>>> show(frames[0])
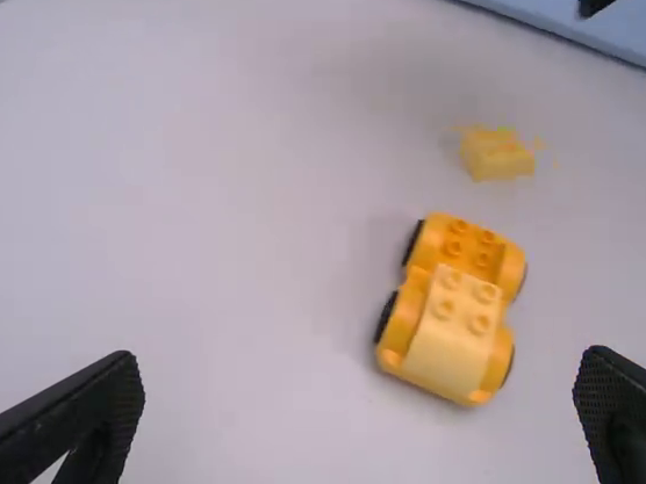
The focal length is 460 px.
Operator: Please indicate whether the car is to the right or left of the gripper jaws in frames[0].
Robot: Right
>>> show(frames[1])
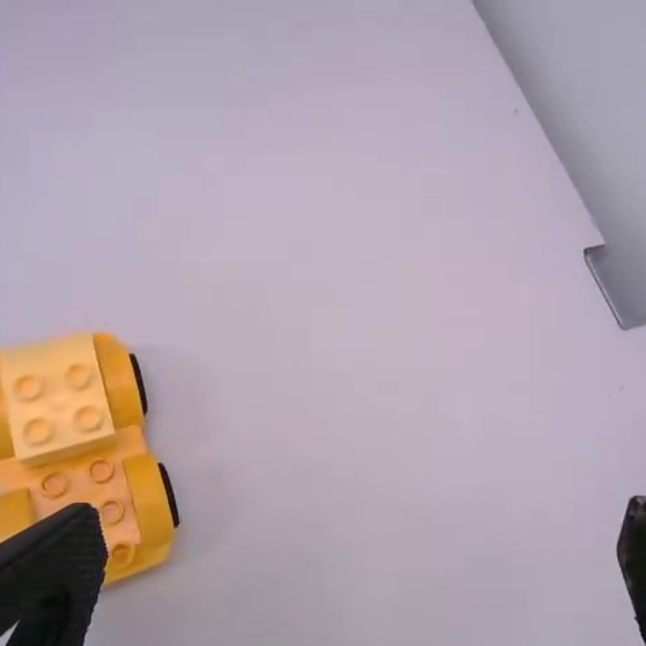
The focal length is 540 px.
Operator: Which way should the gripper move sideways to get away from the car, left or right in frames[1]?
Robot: Right
